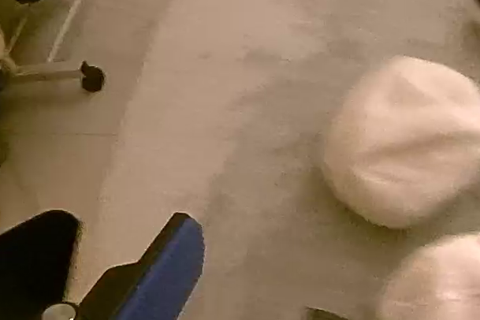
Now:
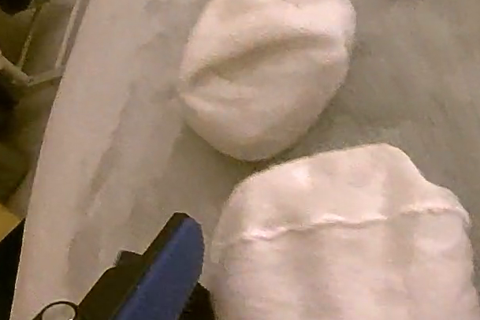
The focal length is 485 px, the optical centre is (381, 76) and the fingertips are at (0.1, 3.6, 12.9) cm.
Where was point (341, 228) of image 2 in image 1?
out of view
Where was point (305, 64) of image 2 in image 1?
[468, 156]
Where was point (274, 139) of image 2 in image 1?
[422, 213]
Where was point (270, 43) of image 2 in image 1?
[445, 136]
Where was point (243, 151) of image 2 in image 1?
[390, 220]
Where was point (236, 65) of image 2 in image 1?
[410, 150]
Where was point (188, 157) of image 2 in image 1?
[309, 212]
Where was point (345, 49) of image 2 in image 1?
out of view
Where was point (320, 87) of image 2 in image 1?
[469, 175]
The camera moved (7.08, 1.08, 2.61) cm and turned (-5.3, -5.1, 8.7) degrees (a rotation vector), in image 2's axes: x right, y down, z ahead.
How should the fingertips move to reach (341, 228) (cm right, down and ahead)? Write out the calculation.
In image 1: out of view, so can't triangulate
Estimated depth: about 10.9 cm
Right of the camera = (x - centre x) * depth / focal length = (341 - 381) * 10.9 / 485 = -0.9 cm
Down from the camera = (y - centre y) * depth / focal length = (228 - 76) * 10.9 / 485 = 3.4 cm
Offset = (right, down, depth) - fingertips = (-0.9, 3.4, 10.9) - (0.1, 3.6, 12.9) = (-1.0, -0.2, -2.0) cm
Is that point where the fingertips would close? yes
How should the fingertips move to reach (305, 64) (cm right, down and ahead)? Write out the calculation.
In image 1: (468, 156)
Lens distortion: small
Corrected for the turn = (468, 156) rotated by (5.3, 5.1, -8.7) degrees = (520, 94)
Shift in x = 520 - 305 = 215 px
Pixels from centre = 520 - 381 = 139 px
Depth = (focal length * move right - pixels from centre * move ahead) / shift = (485 * 7.08 - 139 * 2.61) / 215 = (3433.8 - 362.79) / 215 = 3071.01 / 215 = 14.3 cm
Right of the camera = (x - centre x) * depth / focal length = (305 - 381) * 14.3 / 485 = -2.2 cm
Down from the camera = (y - centre y) * depth / focal length = (64 - 76) * 14.3 / 485 = -0.4 cm
Offset = (right, down, depth) - fingertips = (-2.2, -0.4, 14.3) - (0.1, 3.6, 12.9) = (-2.3, -4.0, 1.4) cm
Is that point where the fingertips would close? no
